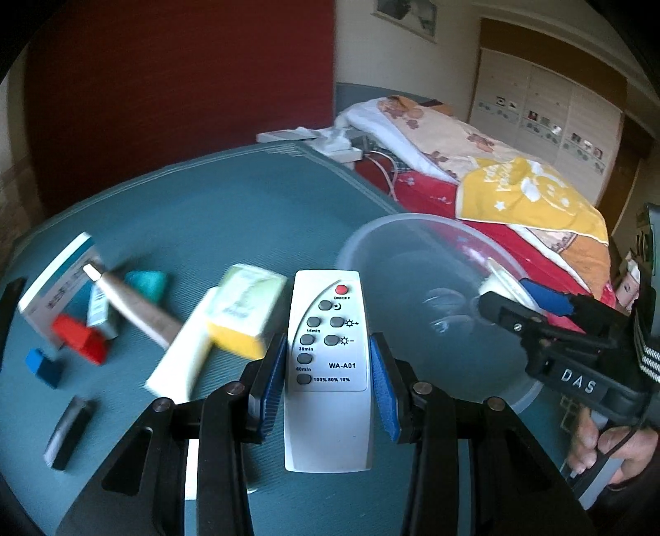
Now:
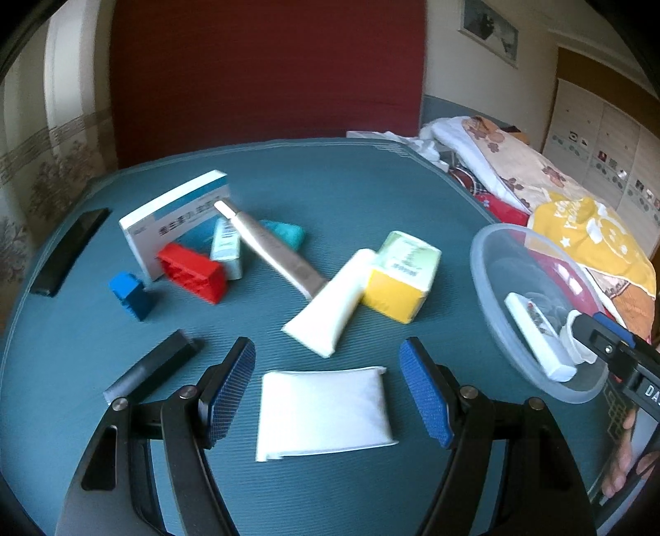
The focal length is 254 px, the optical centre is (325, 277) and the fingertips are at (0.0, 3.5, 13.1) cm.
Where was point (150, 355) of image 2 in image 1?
[60, 422]
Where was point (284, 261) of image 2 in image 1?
[144, 316]
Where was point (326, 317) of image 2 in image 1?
[177, 369]
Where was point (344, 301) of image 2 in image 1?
[193, 350]
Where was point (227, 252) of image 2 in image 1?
[98, 316]
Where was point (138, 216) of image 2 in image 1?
[29, 297]
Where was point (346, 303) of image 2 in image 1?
[196, 351]
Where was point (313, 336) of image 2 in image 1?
[168, 389]
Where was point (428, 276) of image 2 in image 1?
[263, 313]
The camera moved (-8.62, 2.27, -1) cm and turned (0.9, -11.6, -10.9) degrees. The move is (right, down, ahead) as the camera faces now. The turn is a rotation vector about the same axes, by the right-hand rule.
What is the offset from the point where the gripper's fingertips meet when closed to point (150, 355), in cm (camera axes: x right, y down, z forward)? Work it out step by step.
Match in image 1: (60, 422)
Lens distortion: too large to triangulate
Estimated depth ≈ 13.8 cm
Right of the camera ≈ -12.1 cm
Down from the camera ≈ 5.4 cm
Offset = (right, down, depth) − fingertips = (-12.1, 5.4, 13.8) − (0.0, 3.5, 13.1) = (-12.1, 1.9, 0.7) cm
Is that point where the fingertips would close? no
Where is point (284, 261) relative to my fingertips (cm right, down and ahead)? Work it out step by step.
Match in image 1: (144, 316)
Lens distortion: too large to triangulate
Estimated depth ≈ 21.1 cm
Right of the camera = (x − centre x) × depth / focal length = (284 − 325) × 21.1 / 254 = -3.4 cm
Down from the camera = (y − centre y) × depth / focal length = (261 − 277) × 21.1 / 254 = -1.3 cm
Offset = (right, down, depth) − fingertips = (-3.4, -1.3, 21.1) − (0.0, 3.5, 13.1) = (-3.4, -4.8, 8.0) cm
Is that point where the fingertips would close? no
